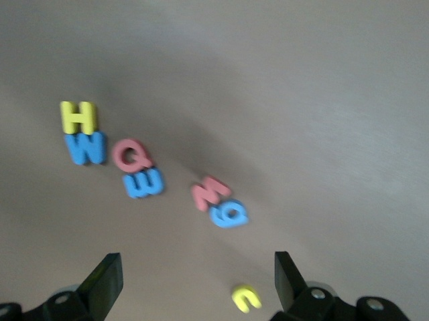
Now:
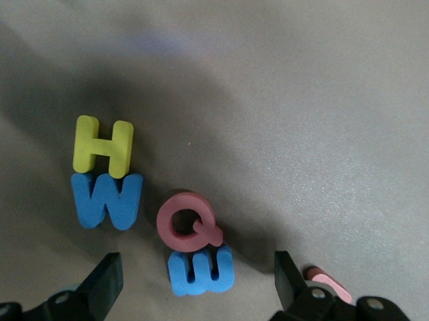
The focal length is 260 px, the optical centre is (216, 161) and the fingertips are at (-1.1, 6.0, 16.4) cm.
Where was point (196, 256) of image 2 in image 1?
[138, 174]
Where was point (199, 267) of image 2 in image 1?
[141, 180]
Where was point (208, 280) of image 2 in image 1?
[147, 187]
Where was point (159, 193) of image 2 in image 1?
[115, 140]
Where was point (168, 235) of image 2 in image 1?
[120, 163]
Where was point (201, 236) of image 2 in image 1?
[138, 162]
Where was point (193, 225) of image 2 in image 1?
[133, 156]
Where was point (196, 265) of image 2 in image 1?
[139, 179]
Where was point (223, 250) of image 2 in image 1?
[154, 169]
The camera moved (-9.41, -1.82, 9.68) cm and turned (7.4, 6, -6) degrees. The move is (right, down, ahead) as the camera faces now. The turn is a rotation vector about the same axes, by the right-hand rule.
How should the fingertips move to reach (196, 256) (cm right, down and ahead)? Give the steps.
Same point in image 1: (138, 174)
Lens distortion: small
Without the rotation = (138, 174) rotated by (-7.4, -6, 6) degrees = (103, 199)
Parallax in x = 103 - 196 = -93 px
Pixels from centre = 103 - 216 = -113 px
Depth = (focal length * move right - pixels from centre * move ahead) / parallax = (260 * (-9.41) - (-113) * 9.68) / (-93) = (-2446.6 - (-1093.84)) / (-93) = -1352.76 / (-93) = 14.5 cm
Right of the camera = (x - centre x) * depth / focal length = (196 - 216) * 14.5 / 260 = -1.1 cm
Down from the camera = (y - centre y) * depth / focal length = (256 - 161) * 14.5 / 260 = 5.3 cm
From the fingertips = (right, down, depth) - fingertips = (-1.1, 5.3, 14.5) - (-1.1, 6.0, 16.4) = (0.0, -0.7, -1.9) cm
Between the fingers? yes
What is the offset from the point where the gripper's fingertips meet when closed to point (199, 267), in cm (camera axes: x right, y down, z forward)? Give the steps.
Same point in image 1: (141, 180)
Lens distortion: small
Without the rotation = (141, 180) rotated by (-7.4, -6, 6) degrees = (105, 206)
Parallax in x = 105 - 199 = -94 px
Pixels from centre = 105 - 216 = -111 px
Depth = (focal length * move right - pixels from centre * move ahead) / parallax = (260 * (-9.41) - (-111) * 9.68) / (-94) = (-2446.6 - (-1074.48)) / (-94) = -1372.12 / (-94) = 14.6 cm
Right of the camera = (x - centre x) * depth / focal length = (199 - 216) * 14.6 / 260 = -1.0 cm
Down from the camera = (y - centre y) * depth / focal length = (267 - 161) * 14.6 / 260 = 6.0 cm
From the fingertips = (right, down, depth) - fingertips = (-1.0, 6.0, 14.6) - (-1.1, 6.0, 16.4) = (0.1, 0.0, -1.8) cm
Between the fingers? yes
